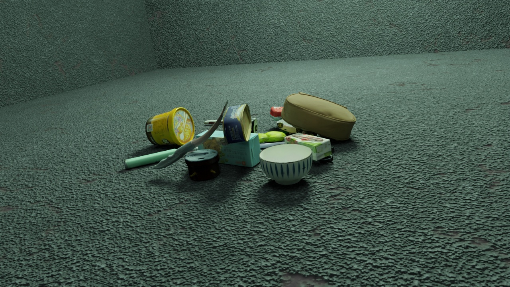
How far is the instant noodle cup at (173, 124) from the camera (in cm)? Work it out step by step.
Edge pixels: (145, 126), (194, 126)
True span parallel to the image plane ≈ 15.4 cm
Span in the image = 194 - 145 = 49 px
Focal length ≈ 370 px
Depth = focal length * true span / span in the image = 370 * 15.4 / 49 = 116.3 cm
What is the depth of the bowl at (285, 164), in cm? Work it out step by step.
Edge pixels: (260, 163), (312, 163)
True span parallel to the image plane ≈ 11.4 cm
Span in the image = 312 - 260 = 52 px
Depth = focal length * true span / span in the image = 370 * 11.4 / 52 = 81.1 cm
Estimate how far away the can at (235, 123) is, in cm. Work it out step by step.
Edge pixels: (237, 105), (237, 142)
True span parallel to the image plane ≈ 9.0 cm
Span in the image = 142 - 105 = 37 px
Depth = focal length * true span / span in the image = 370 * 9.0 / 37 = 90.0 cm
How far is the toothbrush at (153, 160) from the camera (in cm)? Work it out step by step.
Edge pixels: (124, 162), (175, 150)
True span parallel to the image plane ≈ 14.9 cm
Span in the image = sqrt((175 - 124)^2 + (162 - 150)^2) = 52 px
Depth = focal length * true span / span in the image = 370 * 14.9 / 52 = 106.0 cm
